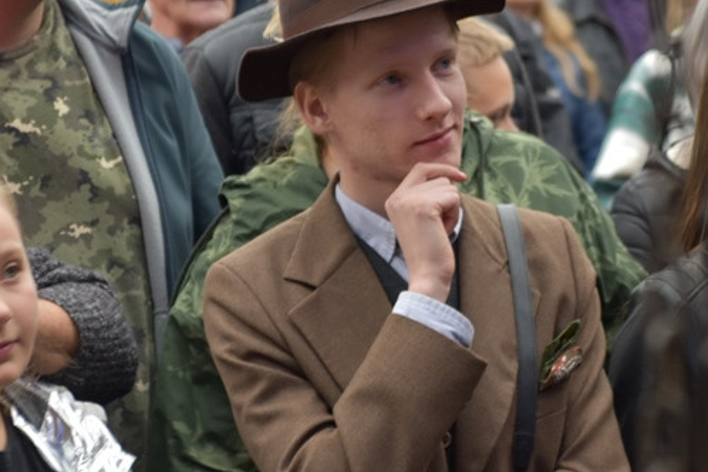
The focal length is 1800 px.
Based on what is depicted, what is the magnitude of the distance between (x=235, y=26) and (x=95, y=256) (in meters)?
1.18

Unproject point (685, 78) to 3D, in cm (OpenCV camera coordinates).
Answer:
(28, -13, 151)

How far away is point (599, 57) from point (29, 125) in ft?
13.2

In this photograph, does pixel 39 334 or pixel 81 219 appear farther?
pixel 81 219

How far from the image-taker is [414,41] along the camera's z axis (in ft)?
10.2

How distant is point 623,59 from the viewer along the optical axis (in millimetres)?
7599

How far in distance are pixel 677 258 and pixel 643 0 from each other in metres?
6.82

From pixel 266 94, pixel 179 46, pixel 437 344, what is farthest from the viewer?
pixel 179 46

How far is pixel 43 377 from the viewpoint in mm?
3377

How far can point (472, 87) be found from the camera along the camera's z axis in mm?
4619

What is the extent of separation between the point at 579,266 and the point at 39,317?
0.95m

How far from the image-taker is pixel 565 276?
314 centimetres

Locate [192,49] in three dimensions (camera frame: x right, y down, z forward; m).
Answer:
(-0.44, -0.51, 4.98)

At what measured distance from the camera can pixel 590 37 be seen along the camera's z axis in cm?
762

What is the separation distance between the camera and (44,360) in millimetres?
3294

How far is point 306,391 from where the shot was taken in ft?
9.88

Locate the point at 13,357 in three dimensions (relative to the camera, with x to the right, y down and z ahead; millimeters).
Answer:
(-546, 195, 2969)

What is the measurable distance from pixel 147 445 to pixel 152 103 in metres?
0.79

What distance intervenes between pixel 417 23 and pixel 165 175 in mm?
1105

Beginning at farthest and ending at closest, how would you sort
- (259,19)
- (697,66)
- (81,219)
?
(259,19)
(81,219)
(697,66)

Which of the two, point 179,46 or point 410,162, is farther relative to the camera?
point 179,46

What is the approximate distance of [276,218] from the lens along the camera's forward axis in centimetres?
356
